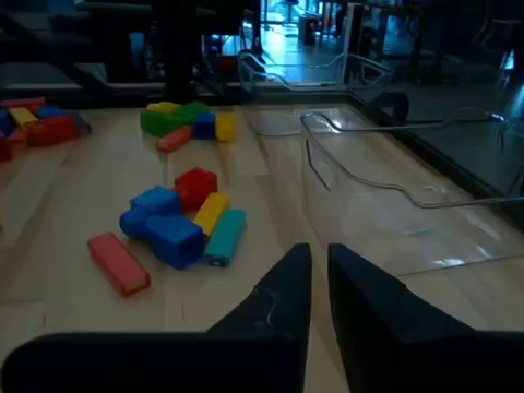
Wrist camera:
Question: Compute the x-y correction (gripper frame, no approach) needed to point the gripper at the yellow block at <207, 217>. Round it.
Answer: In the gripper's own frame, pointing the fingers straight at the yellow block at <207, 217> calls for a shift of 0.09 metres to the left and 0.09 metres down.

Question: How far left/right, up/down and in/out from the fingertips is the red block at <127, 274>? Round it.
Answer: 0.14 metres to the left, 0.11 metres down and 0.16 metres forward, gripper frame.

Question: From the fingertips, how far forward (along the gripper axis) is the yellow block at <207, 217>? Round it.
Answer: Around 0.24 metres forward.

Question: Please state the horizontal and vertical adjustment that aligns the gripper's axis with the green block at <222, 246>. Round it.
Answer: The sideways and vertical offset from the gripper's axis to the green block at <222, 246> is 0.07 metres to the left and 0.10 metres down.

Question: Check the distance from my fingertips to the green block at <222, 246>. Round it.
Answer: The green block at <222, 246> is 0.23 metres away.

